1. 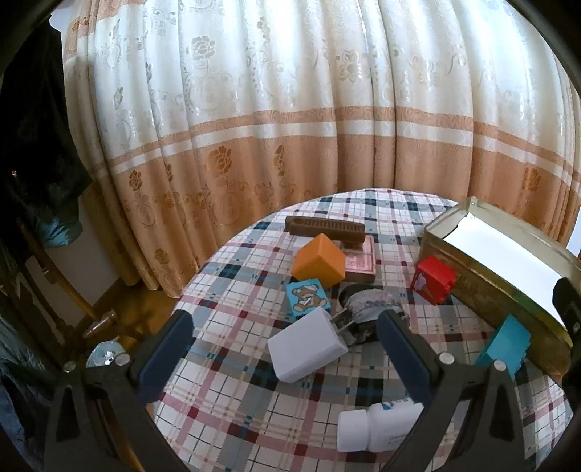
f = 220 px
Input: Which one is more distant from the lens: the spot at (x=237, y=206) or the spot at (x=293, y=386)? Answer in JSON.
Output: {"result": "spot at (x=237, y=206)"}
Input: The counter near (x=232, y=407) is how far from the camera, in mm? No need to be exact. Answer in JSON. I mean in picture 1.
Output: {"result_mm": 129}
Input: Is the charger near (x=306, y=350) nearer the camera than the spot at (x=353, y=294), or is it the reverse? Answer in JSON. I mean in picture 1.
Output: {"result": "charger near (x=306, y=350)"}
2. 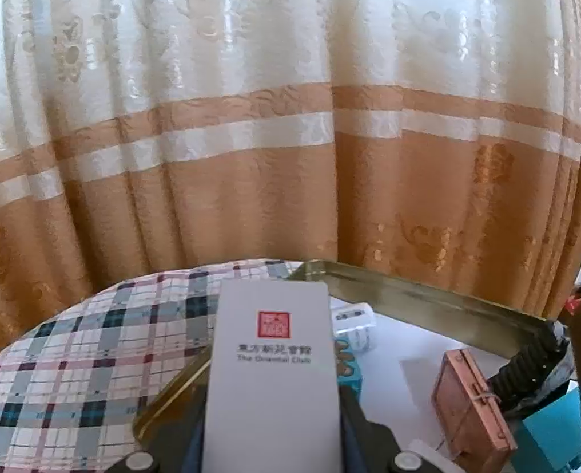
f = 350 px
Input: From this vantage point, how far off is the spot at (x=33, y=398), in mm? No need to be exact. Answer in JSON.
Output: {"result_mm": 205}
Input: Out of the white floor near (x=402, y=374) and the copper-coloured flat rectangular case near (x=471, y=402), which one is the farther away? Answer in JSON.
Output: {"result": "white floor"}
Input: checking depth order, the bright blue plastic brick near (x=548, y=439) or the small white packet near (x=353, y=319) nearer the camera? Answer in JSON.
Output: {"result": "bright blue plastic brick"}
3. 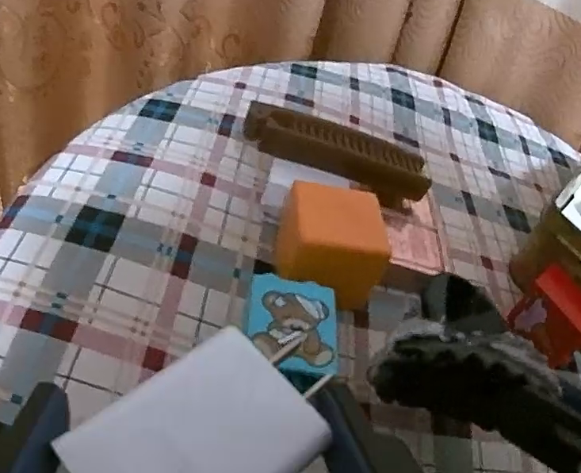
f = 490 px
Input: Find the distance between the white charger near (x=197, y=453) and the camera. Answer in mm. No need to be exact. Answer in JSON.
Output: {"result_mm": 92}
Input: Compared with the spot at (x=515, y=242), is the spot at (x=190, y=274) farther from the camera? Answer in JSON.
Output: {"result": false}
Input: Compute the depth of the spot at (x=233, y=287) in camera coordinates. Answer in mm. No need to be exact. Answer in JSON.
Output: {"result_mm": 203}
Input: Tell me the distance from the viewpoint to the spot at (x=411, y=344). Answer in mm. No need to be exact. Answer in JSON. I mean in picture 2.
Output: {"result_mm": 243}
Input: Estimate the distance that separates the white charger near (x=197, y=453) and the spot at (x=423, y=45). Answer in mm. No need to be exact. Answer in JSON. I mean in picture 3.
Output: {"result_mm": 462}
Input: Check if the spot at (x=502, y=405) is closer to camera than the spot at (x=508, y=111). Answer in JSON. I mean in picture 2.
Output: {"result": true}
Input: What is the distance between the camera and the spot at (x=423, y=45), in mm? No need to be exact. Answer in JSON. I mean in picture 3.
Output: {"result_mm": 455}
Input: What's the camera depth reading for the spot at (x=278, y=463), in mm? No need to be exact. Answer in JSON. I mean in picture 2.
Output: {"result_mm": 79}
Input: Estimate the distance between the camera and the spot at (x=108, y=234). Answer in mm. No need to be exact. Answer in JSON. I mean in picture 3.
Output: {"result_mm": 199}
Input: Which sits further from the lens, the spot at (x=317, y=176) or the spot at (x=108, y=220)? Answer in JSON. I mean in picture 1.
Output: {"result": "spot at (x=108, y=220)"}
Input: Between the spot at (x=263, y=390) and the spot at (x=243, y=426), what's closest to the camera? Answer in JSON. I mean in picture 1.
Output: {"result": "spot at (x=243, y=426)"}
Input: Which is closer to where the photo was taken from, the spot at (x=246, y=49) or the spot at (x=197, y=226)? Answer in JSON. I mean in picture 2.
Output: {"result": "spot at (x=246, y=49)"}
